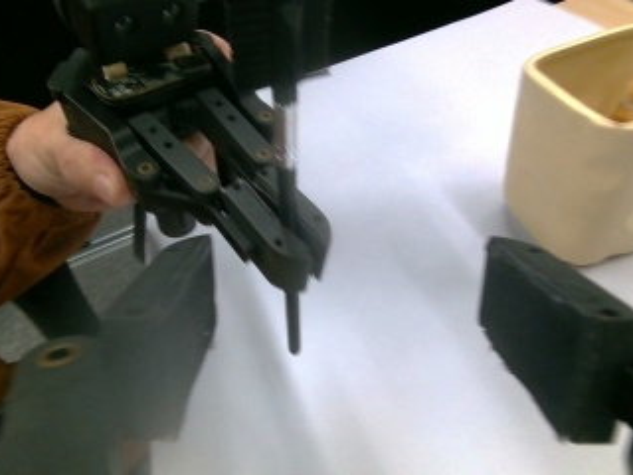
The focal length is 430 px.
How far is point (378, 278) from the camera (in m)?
0.30
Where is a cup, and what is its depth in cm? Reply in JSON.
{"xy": [620, 127], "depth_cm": 19.0}
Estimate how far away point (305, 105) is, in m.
0.46
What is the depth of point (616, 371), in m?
0.07
